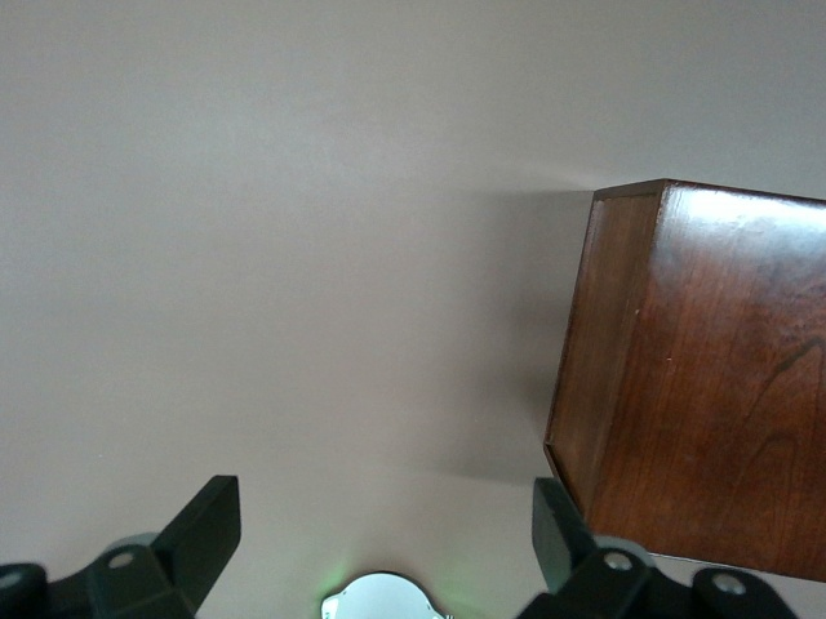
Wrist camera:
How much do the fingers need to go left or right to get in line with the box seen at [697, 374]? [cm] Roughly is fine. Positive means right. 26
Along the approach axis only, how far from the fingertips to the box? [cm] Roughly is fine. 27
